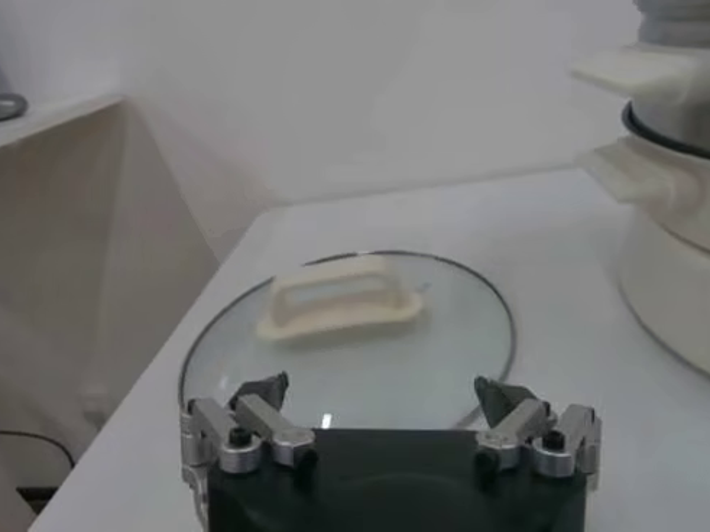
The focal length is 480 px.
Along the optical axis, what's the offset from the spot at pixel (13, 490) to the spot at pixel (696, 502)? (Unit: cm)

-88.1 cm

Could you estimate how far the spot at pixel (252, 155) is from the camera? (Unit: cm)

70.4 cm

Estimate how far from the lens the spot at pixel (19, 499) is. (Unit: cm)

113.0 cm

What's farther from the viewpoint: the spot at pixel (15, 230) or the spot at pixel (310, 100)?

the spot at pixel (15, 230)

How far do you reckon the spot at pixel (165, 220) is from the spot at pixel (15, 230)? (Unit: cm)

29.1 cm

